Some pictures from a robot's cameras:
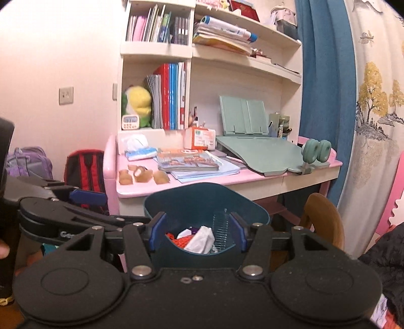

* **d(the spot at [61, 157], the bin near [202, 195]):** 79 centimeters
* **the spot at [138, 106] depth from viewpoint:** 73 centimeters
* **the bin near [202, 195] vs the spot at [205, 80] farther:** the spot at [205, 80]
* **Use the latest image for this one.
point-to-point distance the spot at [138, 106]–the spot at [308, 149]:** 67 centimeters
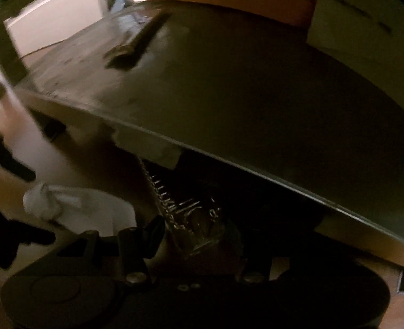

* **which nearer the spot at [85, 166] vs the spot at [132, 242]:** the spot at [132, 242]
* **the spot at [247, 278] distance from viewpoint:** 5 centimeters
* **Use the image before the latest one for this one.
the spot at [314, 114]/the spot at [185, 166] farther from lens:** the spot at [314, 114]
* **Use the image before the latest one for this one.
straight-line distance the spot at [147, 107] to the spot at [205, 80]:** 40 centimeters
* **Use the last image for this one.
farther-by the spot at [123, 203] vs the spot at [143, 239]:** 9 centimeters
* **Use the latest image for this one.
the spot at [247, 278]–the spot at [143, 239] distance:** 6 centimeters
